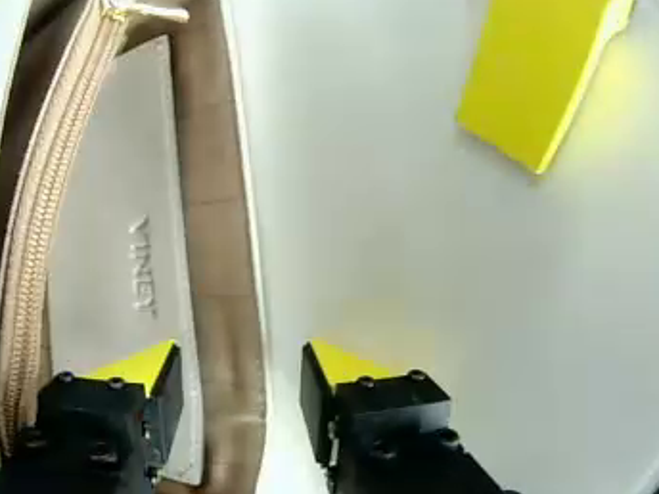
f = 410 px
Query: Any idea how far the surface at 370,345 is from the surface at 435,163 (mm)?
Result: roughly 49 millimeters
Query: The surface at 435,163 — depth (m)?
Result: Maybe 0.085 meters.
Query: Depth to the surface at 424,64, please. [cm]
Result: Roughly 8.2 centimeters from the viewpoint.
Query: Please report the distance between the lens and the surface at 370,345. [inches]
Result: That's 4.1 inches.
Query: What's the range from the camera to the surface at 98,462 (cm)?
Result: About 6.4 centimeters from the camera.
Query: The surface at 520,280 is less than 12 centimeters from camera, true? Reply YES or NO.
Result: YES
